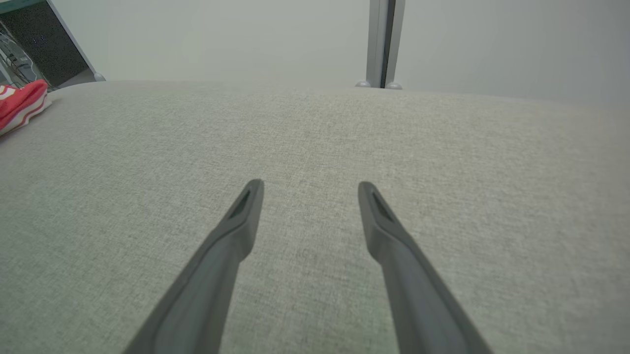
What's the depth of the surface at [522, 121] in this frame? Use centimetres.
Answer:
20.5 cm
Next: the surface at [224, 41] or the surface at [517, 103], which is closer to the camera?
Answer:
the surface at [517, 103]
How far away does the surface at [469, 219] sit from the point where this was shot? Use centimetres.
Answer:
13.5 cm
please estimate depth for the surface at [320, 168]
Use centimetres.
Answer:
17.5 cm
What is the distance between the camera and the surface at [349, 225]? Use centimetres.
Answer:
13.9 cm
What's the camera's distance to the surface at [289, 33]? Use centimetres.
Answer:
54.7 cm
